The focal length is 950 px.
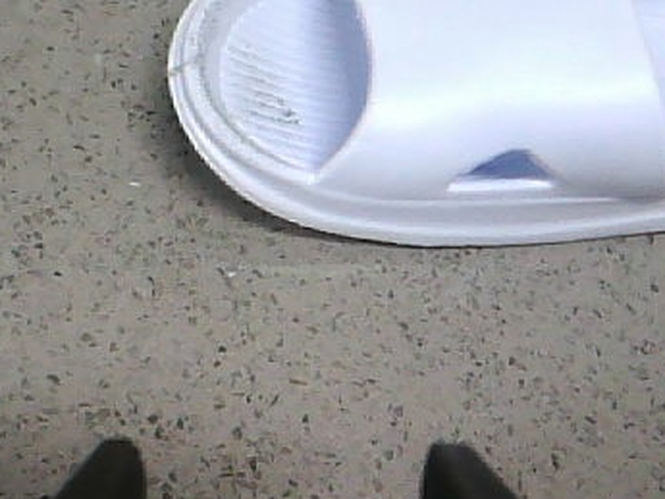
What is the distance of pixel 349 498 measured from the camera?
24.0cm

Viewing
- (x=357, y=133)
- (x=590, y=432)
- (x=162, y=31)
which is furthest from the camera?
(x=162, y=31)

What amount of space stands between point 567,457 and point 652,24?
0.14 m

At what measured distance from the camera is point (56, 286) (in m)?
0.24

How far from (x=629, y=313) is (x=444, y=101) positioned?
9.3 cm

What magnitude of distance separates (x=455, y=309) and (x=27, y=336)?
11.8cm

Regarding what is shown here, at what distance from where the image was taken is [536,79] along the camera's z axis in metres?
0.25

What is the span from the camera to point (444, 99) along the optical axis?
0.25m

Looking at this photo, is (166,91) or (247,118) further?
(166,91)

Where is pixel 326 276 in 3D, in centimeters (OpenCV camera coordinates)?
(-0.2, 0.8, 26.6)

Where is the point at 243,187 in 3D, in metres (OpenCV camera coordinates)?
(-0.023, -0.016, 0.247)

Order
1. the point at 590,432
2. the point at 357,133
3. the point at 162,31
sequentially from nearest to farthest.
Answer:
the point at 357,133
the point at 590,432
the point at 162,31

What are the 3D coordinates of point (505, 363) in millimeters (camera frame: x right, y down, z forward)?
(49, 32, 270)

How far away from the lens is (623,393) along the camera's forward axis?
27.7 cm

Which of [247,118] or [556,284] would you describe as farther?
[556,284]

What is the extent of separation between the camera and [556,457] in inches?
10.31

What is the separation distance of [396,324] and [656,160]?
0.08m

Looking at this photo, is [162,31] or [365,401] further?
[162,31]

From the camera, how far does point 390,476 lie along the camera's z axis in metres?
0.24

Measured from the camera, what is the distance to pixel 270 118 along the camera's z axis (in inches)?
10.00

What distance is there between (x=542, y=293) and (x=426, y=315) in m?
0.04

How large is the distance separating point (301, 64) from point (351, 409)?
0.10 metres

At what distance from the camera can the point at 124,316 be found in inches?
9.58
